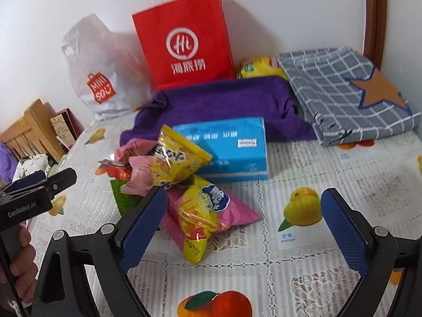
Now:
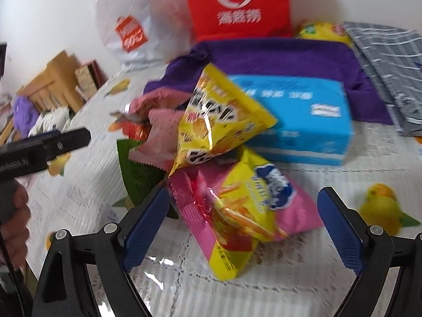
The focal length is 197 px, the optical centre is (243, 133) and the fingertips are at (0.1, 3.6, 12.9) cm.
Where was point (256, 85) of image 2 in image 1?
[199, 131]
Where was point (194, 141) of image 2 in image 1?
[162, 176]
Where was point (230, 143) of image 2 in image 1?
[184, 174]
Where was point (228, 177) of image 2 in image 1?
[184, 194]
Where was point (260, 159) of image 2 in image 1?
[205, 181]
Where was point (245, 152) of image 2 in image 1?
[195, 178]
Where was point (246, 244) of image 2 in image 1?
[201, 233]
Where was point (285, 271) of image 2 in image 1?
[234, 253]
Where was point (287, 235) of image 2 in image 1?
[226, 226]
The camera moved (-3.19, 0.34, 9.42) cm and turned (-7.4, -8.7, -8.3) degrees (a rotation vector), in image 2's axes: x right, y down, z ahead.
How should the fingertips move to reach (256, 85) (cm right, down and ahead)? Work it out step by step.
Same point in image 1: (199, 131)
Lens distortion: small
Without the rotation = (199, 131) rotated by (7.4, 8.7, 8.3) degrees = (232, 102)
Parallax in x = 232 - 256 = -24 px
Pixels from centre = 232 - 243 = -11 px
Depth = (focal length * move right - pixels from centre * move ahead) / parallax = (197 * (-3.19) - (-11) * 9.42) / (-24) = (-628.43 - (-103.62)) / (-24) = -524.81 / (-24) = 21.9 cm
Right of the camera ~ 1.4 cm
Down from the camera ~ -5.5 cm
From the fingertips = (right, down, depth) - fingertips = (1.4, -5.5, 21.9) - (0.1, 3.6, 12.9) = (1.3, -9.1, 9.0) cm
Would closing now pinch that exact spot? no
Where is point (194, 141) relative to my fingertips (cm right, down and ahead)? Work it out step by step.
Same point in image 1: (162, 176)
Lens distortion: small
Without the rotation = (162, 176) rotated by (7.4, 8.7, 8.3) degrees = (193, 139)
Parallax in y = 139 - 141 = -2 px, too small to triangulate
Depth ~ 14.6 cm
Right of the camera ~ -3.8 cm
Down from the camera ~ 0.6 cm
From the fingertips = (right, down, depth) - fingertips = (-3.8, 0.6, 14.6) - (0.1, 3.6, 12.9) = (-3.9, -3.0, 1.7) cm
Would closing now pinch that exact spot? no
